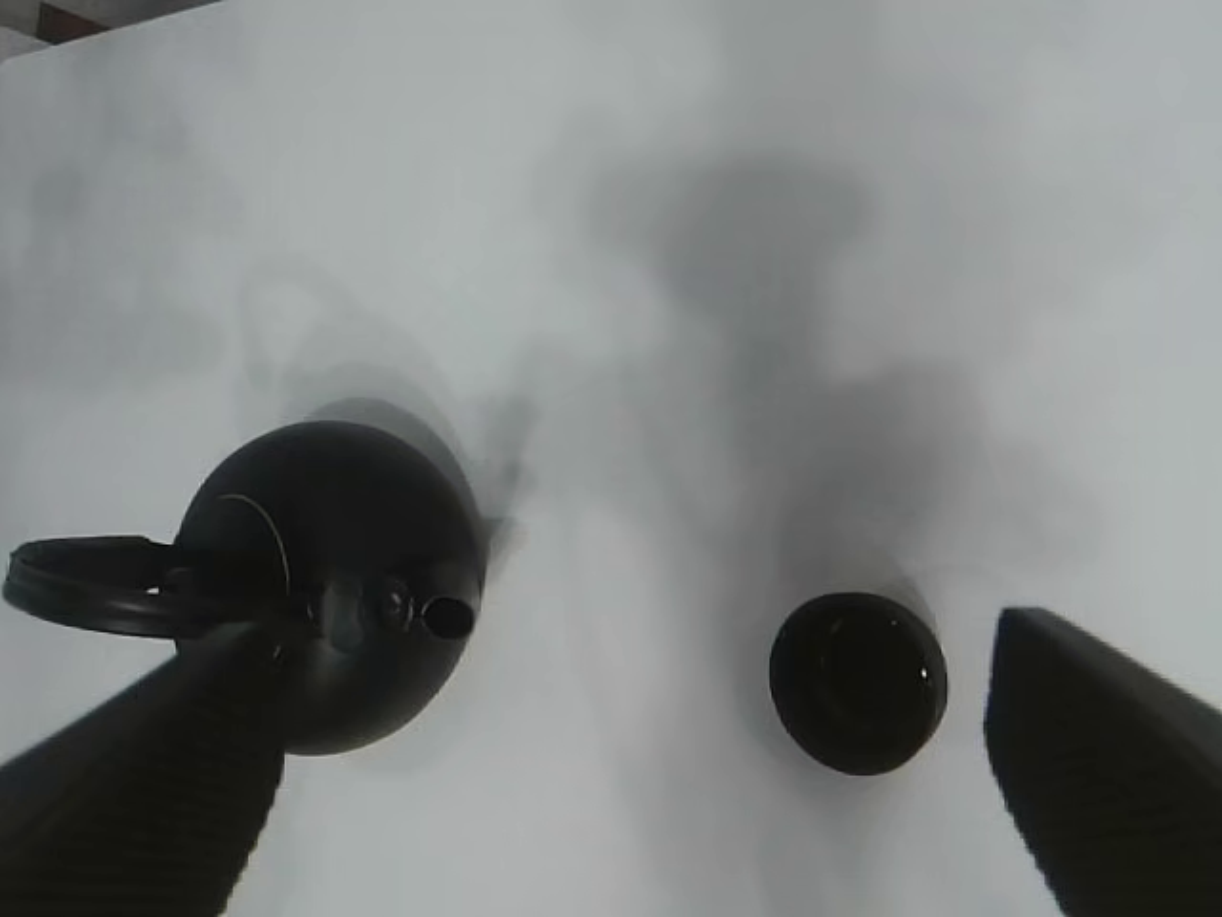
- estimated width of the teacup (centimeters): 5
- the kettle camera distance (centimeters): 32
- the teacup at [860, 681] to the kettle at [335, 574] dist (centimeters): 17
